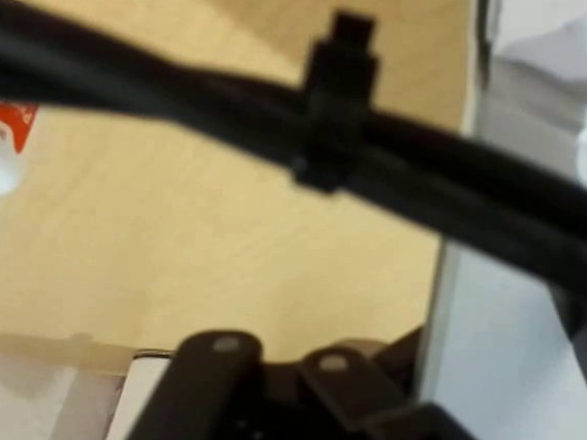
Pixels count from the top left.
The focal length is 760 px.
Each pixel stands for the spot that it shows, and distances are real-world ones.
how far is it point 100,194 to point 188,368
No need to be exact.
37 centimetres
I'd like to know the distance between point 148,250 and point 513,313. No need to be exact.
43 centimetres
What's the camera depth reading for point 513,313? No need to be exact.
16 centimetres
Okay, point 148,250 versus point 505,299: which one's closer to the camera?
Point 505,299
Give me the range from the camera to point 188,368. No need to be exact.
12 centimetres
